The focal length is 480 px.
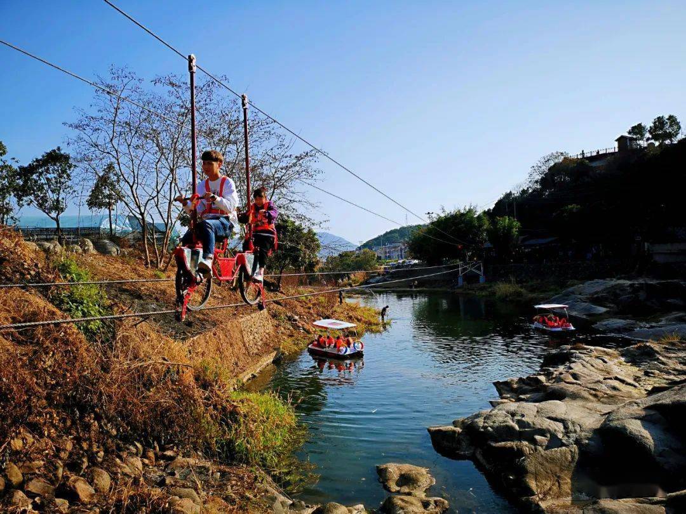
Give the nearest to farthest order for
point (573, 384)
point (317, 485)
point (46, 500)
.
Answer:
point (46, 500) < point (317, 485) < point (573, 384)

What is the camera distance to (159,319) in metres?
16.4

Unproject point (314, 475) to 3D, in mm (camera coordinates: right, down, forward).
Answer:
(-696, 5386, 11695)

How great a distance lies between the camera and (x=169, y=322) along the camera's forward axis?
655 inches

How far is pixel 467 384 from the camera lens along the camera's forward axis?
20.2m

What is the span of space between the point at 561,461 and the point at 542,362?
13191 millimetres

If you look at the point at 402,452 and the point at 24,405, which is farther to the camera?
the point at 402,452

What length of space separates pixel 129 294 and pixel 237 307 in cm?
590

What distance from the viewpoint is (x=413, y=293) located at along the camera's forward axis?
212 ft

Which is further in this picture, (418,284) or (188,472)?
(418,284)

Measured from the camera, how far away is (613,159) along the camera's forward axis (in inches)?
2291

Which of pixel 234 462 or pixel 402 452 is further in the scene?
pixel 402 452

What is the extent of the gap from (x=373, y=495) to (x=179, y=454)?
445cm

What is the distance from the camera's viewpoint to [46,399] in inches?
356

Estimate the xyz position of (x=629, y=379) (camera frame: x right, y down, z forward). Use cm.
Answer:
(1033, 444, 1716)

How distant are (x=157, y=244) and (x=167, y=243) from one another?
11.3 feet

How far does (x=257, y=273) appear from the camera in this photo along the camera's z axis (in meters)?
7.51

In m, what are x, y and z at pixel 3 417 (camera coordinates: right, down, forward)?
(-5.84, 2.76, 8.17)

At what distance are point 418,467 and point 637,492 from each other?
15.8 ft

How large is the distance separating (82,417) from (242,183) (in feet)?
55.9

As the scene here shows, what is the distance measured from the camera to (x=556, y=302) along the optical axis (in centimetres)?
4178

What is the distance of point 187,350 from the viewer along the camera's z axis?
14.6 metres

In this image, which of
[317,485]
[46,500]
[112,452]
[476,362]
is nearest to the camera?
[46,500]
